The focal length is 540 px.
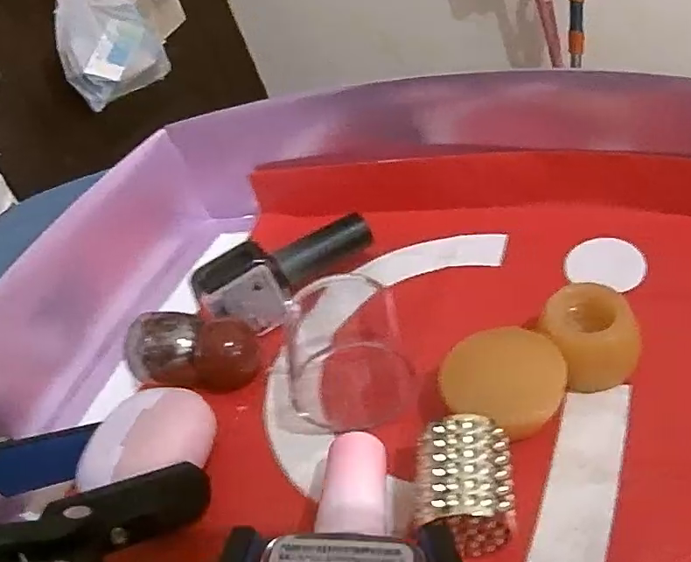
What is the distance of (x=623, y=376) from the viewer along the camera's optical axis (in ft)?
0.496

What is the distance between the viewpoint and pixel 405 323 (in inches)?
8.05

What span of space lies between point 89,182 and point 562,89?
47.7cm

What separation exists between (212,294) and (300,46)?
4.354ft

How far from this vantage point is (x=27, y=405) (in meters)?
0.213

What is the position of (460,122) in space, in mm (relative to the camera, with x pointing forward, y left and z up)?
(225, -49, 71)

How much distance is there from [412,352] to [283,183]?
0.128 metres

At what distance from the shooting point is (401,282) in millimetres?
223

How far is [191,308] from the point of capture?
26.1 centimetres

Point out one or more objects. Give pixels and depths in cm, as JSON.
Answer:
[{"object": "gold studded tube", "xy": [467, 491], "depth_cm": 11.9}]

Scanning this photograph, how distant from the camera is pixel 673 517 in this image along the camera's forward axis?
4.45 inches

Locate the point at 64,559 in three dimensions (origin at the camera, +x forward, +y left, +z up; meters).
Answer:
(0.095, 0.063, -0.058)

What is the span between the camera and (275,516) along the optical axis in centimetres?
15.3

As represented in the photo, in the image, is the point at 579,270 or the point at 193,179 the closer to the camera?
the point at 579,270

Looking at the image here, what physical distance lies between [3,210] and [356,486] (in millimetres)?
819

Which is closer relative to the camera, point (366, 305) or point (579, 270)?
point (366, 305)

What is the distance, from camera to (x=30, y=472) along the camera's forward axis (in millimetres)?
156

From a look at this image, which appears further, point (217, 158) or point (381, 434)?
point (217, 158)
